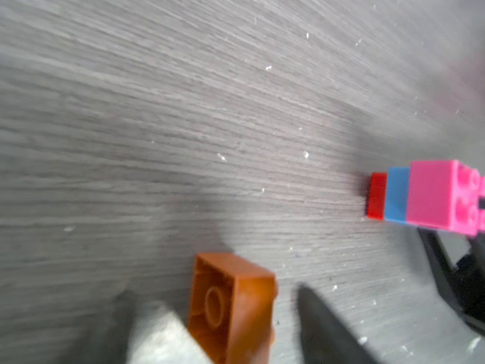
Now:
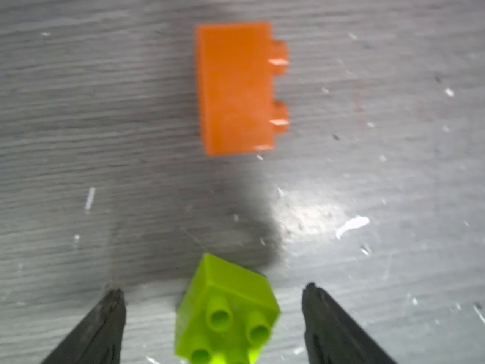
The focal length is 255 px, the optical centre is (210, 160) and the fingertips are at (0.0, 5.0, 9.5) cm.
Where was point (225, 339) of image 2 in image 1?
out of view
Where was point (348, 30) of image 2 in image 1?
[289, 244]
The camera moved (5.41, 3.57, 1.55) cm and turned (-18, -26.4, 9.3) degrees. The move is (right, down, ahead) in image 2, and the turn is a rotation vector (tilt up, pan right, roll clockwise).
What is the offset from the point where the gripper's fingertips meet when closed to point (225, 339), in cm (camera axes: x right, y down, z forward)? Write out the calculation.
Match in image 1: out of view, so can't triangulate
Estimated depth: about 8.2 cm
Right of the camera: about 0.5 cm
Down from the camera: about 5.4 cm
From the fingertips = (right, down, depth) - fingertips = (0.5, 5.4, 8.2) - (0.0, 5.0, 9.5) = (0.5, 0.4, -1.3) cm
Between the fingers? yes
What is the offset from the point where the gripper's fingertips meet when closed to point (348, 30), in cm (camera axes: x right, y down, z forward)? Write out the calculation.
Match in image 1: (289, 244)
Lens distortion: small, but non-square pixels can throw off triangulation
Estimated depth: about 9.5 cm
Right of the camera: about 5.2 cm
Down from the camera: about -4.5 cm
From the fingertips = (right, down, depth) - fingertips = (5.2, -4.5, 9.5) - (0.0, 5.0, 9.5) = (5.2, -9.5, 0.0) cm
Between the fingers? no
